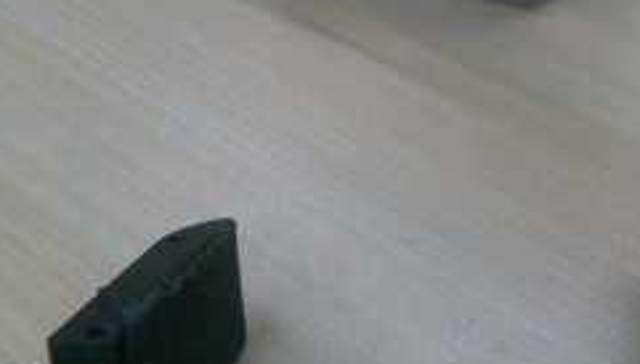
- the spot at pixel (99, 301) z-depth: 3 in
- the spot at pixel (242, 73) z-depth: 5 in
- the spot at pixel (458, 17) z-depth: 5 in
